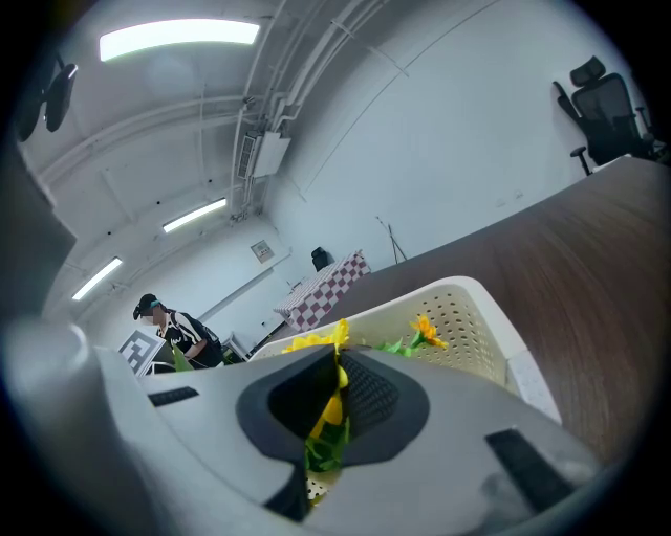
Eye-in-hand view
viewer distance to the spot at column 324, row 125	1.8 m
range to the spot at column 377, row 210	2.1 m
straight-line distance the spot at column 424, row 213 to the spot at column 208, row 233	4.5 m
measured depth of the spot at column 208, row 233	3.3 m
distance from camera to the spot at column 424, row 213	1.8 m
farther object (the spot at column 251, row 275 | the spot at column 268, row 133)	the spot at column 251, row 275
